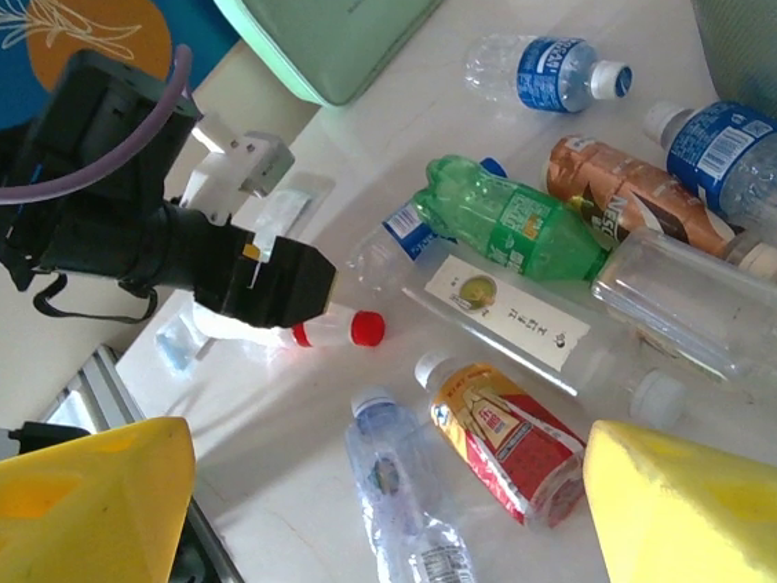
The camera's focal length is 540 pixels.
Q1. Does a band rising from the image's bottom edge touch the white label seen at x=547, y=334 before it touches the blue label seen at x=712, y=141?
A1. yes

Q2. Which way, right or left, should a helper shove the white label seen at x=547, y=334, as seen by the camera, so the gap between it and the gripper grows?
A2. right

Q3. Listing the white label seen at x=547, y=334 and the red cap seen at x=367, y=327 by position from left to right, someone accidentally reversed the order. Which ended up first, the white label seen at x=547, y=334 or the red cap seen at x=367, y=327?
A3. the white label

Q4. Turn this photo 90° to the right: does the red cap seen at x=367, y=327 end up below or above the blue label seen at x=712, y=141?
A4. above

